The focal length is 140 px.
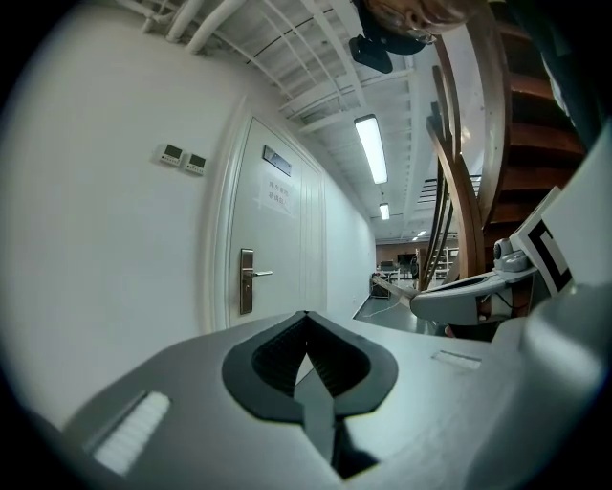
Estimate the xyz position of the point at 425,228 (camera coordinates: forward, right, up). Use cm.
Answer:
(353.8, 350.2, 42.7)

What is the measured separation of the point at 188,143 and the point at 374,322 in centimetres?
292.1

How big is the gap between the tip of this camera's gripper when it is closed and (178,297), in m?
0.579

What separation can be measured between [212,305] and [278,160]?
0.956 meters

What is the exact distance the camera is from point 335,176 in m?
1.884

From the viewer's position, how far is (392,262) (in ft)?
12.405

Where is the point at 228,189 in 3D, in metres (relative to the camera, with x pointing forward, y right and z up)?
(0.610, -0.365, 0.253)

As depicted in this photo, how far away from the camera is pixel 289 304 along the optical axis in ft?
3.052

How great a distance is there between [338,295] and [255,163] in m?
1.570

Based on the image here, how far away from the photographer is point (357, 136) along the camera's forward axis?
1.467 metres

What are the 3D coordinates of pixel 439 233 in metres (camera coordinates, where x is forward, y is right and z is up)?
(1.354, 1.582, 0.104)

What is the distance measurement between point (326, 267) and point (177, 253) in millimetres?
1171

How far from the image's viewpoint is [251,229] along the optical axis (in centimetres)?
73.4

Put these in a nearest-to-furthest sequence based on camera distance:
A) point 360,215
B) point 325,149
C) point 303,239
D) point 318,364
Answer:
point 318,364
point 303,239
point 325,149
point 360,215

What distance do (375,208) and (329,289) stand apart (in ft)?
9.743

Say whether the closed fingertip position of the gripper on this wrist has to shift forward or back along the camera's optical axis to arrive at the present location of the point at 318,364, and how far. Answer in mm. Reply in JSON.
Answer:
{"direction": "back", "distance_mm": 30}

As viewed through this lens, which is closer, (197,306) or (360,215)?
(197,306)

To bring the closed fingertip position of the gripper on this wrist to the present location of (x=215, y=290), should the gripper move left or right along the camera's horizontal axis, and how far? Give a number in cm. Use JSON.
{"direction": "left", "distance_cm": 38.7}

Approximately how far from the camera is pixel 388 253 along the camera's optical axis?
401.3 cm

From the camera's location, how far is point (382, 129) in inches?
51.58

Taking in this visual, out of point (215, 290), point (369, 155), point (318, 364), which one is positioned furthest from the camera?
point (369, 155)

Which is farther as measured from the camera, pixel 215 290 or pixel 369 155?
pixel 369 155

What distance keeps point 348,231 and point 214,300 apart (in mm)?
2000

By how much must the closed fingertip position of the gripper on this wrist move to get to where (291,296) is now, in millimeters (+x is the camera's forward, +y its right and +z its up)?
(846, -109, -315)

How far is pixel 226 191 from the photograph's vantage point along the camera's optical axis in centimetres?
60.0

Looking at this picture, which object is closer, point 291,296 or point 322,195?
point 291,296

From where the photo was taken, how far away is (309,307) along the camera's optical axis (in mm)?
1129
